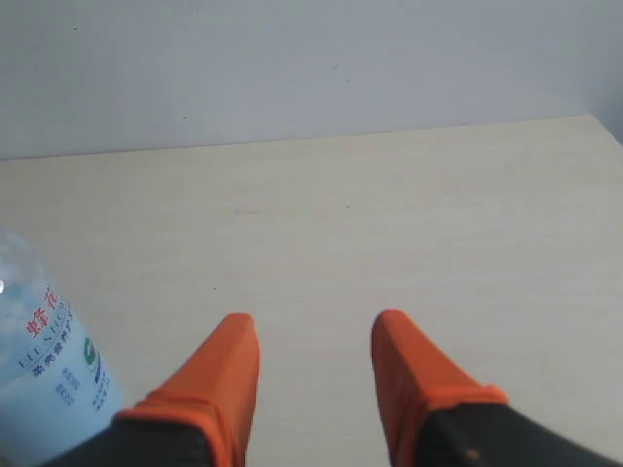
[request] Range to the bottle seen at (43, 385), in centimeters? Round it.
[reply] 29 cm
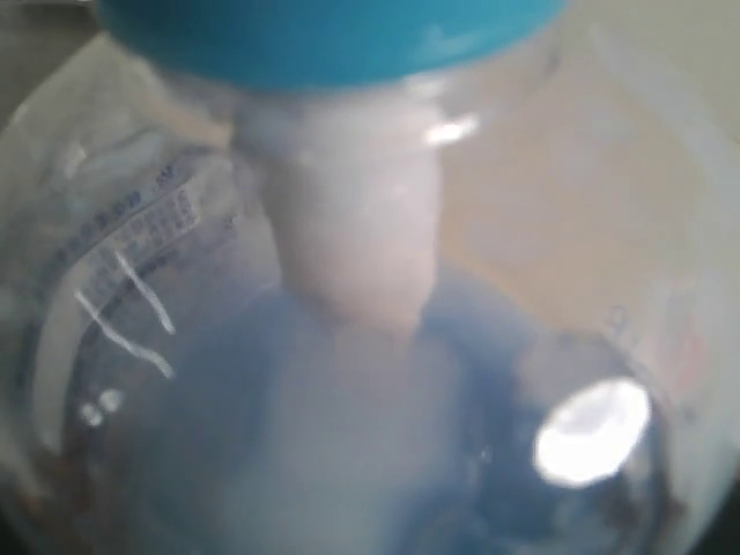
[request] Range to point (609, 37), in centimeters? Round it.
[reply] 43 cm
